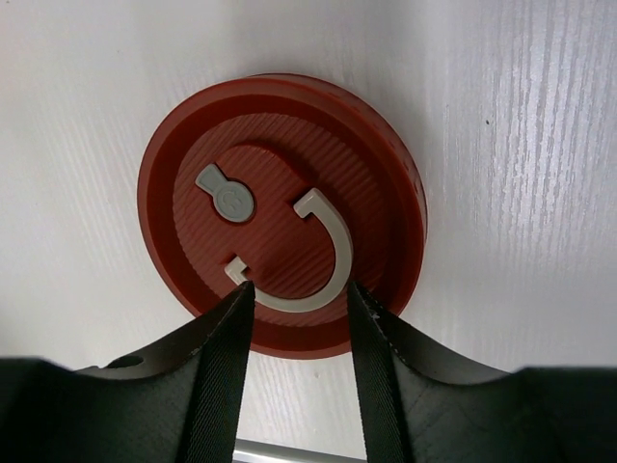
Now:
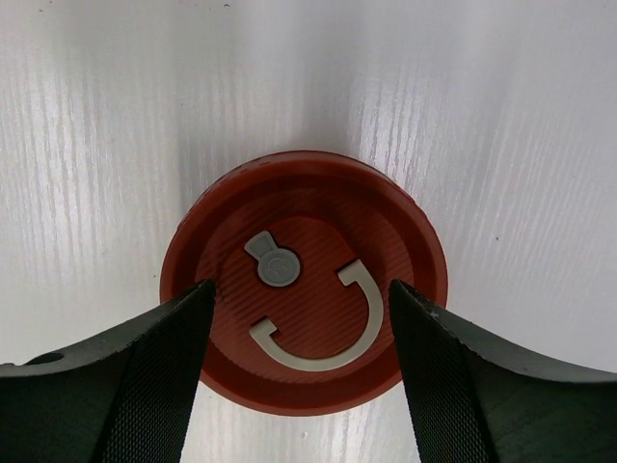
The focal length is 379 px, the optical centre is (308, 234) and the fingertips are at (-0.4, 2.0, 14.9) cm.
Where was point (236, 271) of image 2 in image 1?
[196, 207]
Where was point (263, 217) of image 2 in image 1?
[208, 150]
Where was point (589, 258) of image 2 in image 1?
out of view
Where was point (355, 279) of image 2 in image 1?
[311, 210]
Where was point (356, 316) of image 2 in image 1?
[321, 253]
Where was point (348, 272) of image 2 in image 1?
[303, 203]
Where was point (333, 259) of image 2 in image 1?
[280, 189]
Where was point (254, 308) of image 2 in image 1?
[221, 244]
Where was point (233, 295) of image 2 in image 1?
[200, 231]
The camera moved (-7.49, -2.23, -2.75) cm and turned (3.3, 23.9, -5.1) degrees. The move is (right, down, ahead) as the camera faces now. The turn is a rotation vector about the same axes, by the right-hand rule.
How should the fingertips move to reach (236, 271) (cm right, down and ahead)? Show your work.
In image 1: (196, 207)
Lens distortion: small
Corrected for the turn = (196, 207) rotated by (-3.3, -23.9, 5.1) degrees = (-10, 204)
Parallax in x = -10 - 236 = -246 px
Pixels from centre = -10 - 308 = -318 px
Depth = (focal length * move right - pixels from centre * move ahead) / parallax = (379 * (-7.49) - (-318) * (-2.75)) / (-246) = (-2838.71 - 874.5) / (-246) = -3713.21 / (-246) = 15.1 cm
Right of the camera = (x - centre x) * depth / focal length = (236 - 308) * 15.1 / 379 = -2.9 cm
Down from the camera = (y - centre y) * depth / focal length = (271 - 234) * 15.1 / 379 = 1.5 cm
Offset = (right, down, depth) - fingertips = (-2.9, 1.5, 15.1) - (-0.4, 2.0, 14.9) = (-2.5, -0.5, 0.2) cm
Between the fingers? maybe
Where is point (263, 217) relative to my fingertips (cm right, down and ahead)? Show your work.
In image 1: (208, 150)
Lens distortion: small
Corrected for the turn = (208, 150) rotated by (-3.3, -23.9, 5.1) degrees = (18, 138)
Parallax in x = 18 - 263 = -245 px
Pixels from centre = 18 - 308 = -290 px
Depth = (focal length * move right - pixels from centre * move ahead) / parallax = (379 * (-7.49) - (-290) * (-2.75)) / (-245) = (-2838.71 - 797.5) / (-245) = -3636.21 / (-245) = 14.8 cm
Right of the camera = (x - centre x) * depth / focal length = (263 - 308) * 14.8 / 379 = -1.8 cm
Down from the camera = (y - centre y) * depth / focal length = (217 - 234) * 14.8 / 379 = -0.7 cm
Offset = (right, down, depth) - fingertips = (-1.8, -0.7, 14.8) - (-0.4, 2.0, 14.9) = (-1.4, -2.7, -0.1) cm
Between the fingers? no
